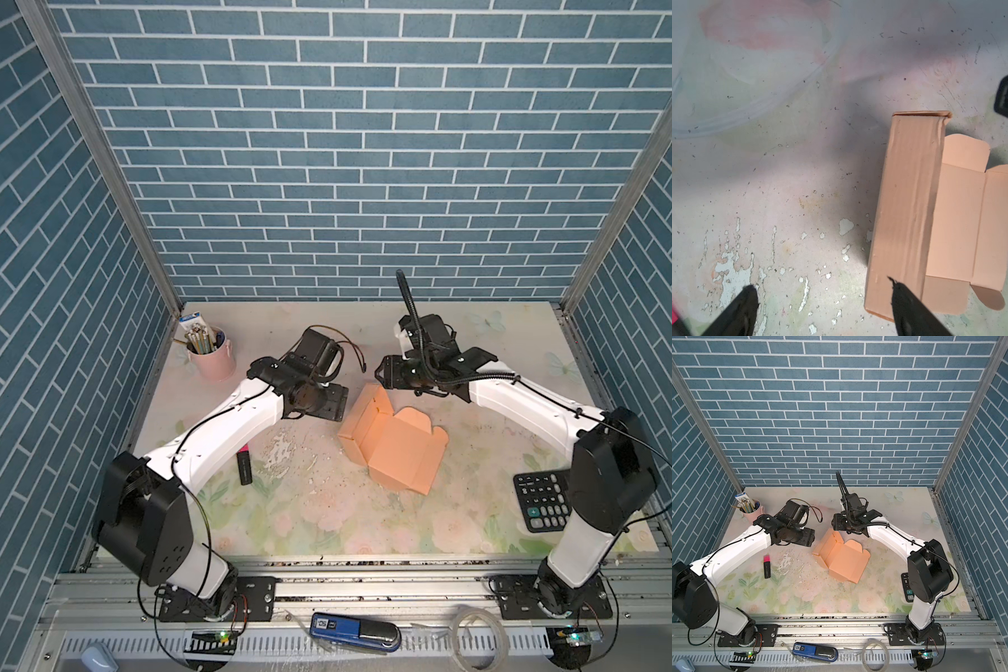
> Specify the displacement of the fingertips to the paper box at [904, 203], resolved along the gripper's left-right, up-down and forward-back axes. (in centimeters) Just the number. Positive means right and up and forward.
(+6.4, +0.4, +6.4)
